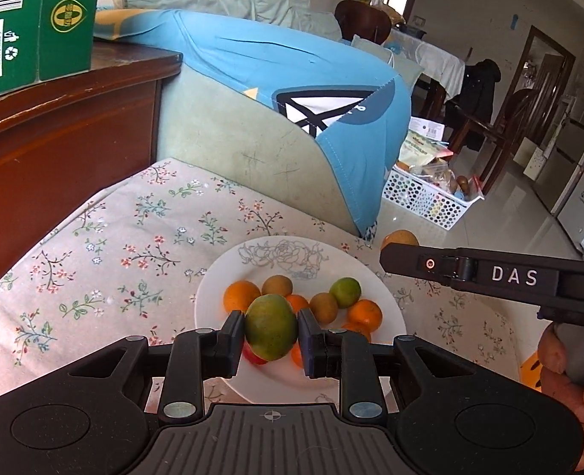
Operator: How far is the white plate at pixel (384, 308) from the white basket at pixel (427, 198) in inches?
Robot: 40.2
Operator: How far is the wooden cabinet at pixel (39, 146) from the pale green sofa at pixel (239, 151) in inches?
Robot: 9.8
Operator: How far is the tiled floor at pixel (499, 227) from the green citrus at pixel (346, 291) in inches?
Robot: 70.3
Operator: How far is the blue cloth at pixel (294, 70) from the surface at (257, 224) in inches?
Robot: 7.4
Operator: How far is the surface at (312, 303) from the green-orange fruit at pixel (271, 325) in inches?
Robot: 6.0
